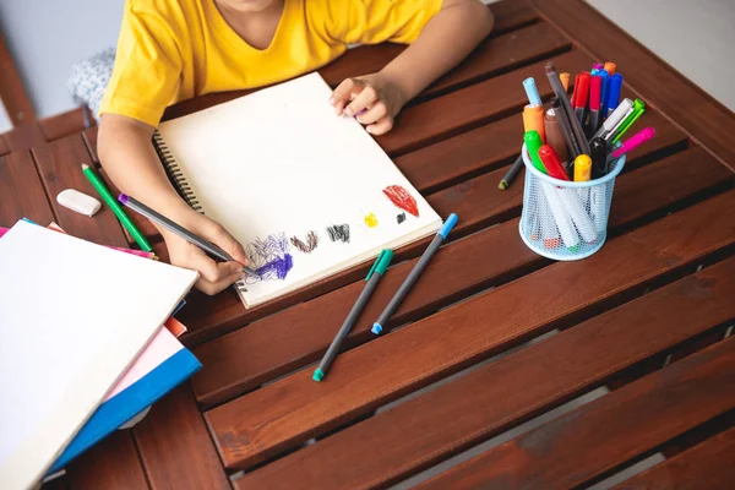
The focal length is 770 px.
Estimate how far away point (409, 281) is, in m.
0.736
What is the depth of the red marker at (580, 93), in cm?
69.4
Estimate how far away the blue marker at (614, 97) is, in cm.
69.4
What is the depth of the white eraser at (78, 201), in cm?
84.0
